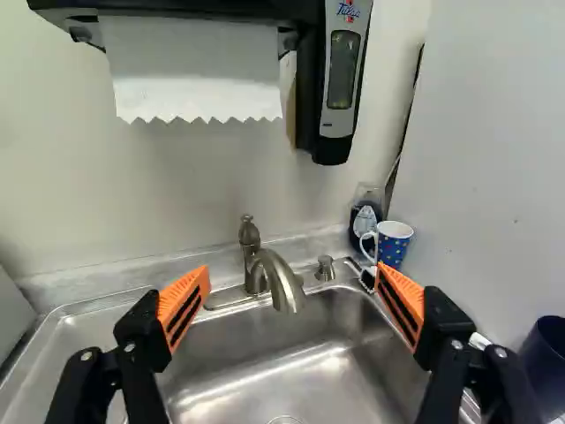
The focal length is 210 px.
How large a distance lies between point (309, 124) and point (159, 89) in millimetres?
282

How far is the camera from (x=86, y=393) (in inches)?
3.37

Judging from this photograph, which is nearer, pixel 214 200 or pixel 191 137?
pixel 191 137

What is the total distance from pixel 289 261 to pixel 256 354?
25.8 centimetres

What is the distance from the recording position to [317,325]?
0.58 m

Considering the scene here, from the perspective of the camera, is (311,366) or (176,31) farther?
(311,366)

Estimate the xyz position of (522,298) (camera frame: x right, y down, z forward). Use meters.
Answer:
(0.391, 0.132, 0.345)

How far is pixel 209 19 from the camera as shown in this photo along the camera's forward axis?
0.24 meters

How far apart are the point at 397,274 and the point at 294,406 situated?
545 mm

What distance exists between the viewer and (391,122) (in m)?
0.57

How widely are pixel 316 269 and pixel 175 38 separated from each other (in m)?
0.56

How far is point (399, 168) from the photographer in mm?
568

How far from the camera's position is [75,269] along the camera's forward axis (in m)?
0.48

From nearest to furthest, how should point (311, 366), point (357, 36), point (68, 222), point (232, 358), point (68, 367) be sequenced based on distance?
point (68, 367), point (357, 36), point (68, 222), point (232, 358), point (311, 366)

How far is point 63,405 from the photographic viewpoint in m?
0.08

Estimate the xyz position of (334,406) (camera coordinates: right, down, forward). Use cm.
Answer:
(10.4, 45.0, 50.3)

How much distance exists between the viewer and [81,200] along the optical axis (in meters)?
0.43
